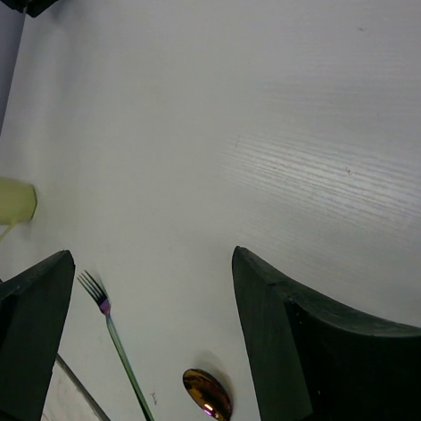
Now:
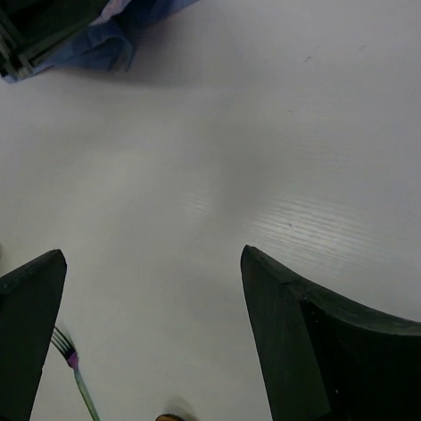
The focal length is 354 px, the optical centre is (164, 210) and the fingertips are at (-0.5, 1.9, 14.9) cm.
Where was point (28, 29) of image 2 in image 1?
out of view
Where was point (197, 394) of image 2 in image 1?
[227, 351]
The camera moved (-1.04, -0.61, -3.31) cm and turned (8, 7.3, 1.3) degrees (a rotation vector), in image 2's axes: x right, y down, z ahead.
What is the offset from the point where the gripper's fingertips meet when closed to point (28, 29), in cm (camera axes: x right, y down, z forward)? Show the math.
Same point in image 1: out of view, so can't triangulate
Estimated depth ≈ 22.8 cm
Right of the camera ≈ -8.9 cm
Down from the camera ≈ -11.8 cm
From the fingertips = (right, down, depth) − fingertips = (-8.9, -11.8, 22.8) − (-0.5, 1.9, 14.9) = (-8.4, -13.7, 7.9) cm
Would closing now pinch that exact spot? no
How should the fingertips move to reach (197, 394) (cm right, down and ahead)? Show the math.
Same point in image 1: (227, 351)
Lens distortion: small, but the shift is too small to rely on once the turn is undone
Estimated depth ≈ 33.1 cm
Right of the camera ≈ 3.1 cm
Down from the camera ≈ 17.4 cm
From the fingertips = (right, down, depth) − fingertips = (3.1, 17.4, 33.1) − (-0.5, 1.9, 14.9) = (3.6, 15.5, 18.2) cm
Would closing now pinch that exact spot? no
